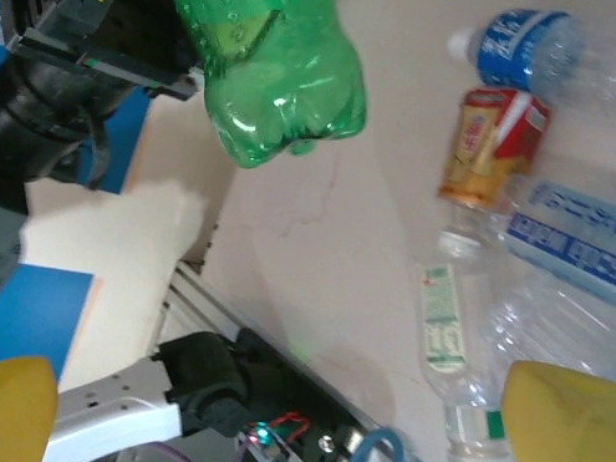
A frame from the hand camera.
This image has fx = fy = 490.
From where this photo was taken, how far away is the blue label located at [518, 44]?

14.1 in.

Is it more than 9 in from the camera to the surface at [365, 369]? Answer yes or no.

Yes.

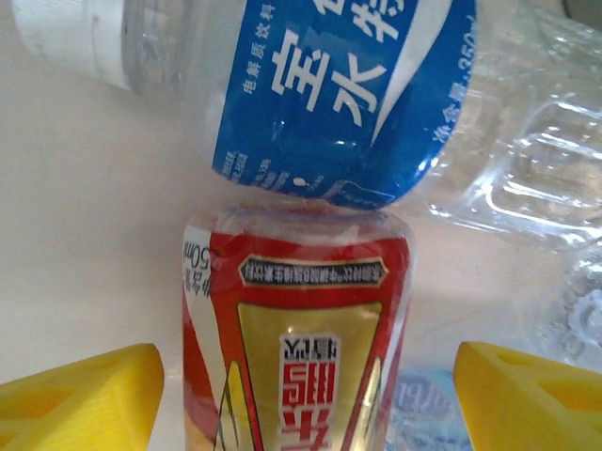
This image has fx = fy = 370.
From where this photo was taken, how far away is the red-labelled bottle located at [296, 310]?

3.1 in.

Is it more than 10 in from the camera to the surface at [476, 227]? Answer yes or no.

No.

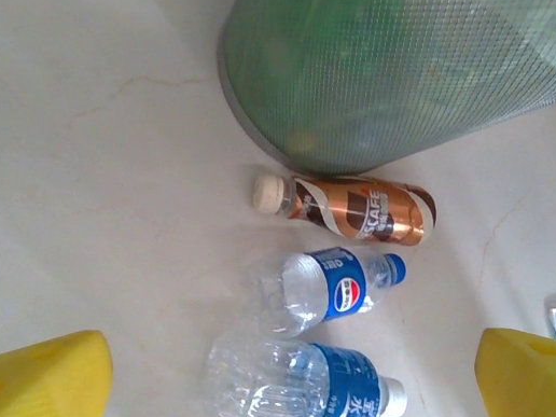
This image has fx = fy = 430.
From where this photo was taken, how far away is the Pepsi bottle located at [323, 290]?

12.4 in.

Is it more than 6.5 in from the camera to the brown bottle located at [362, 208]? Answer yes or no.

Yes.

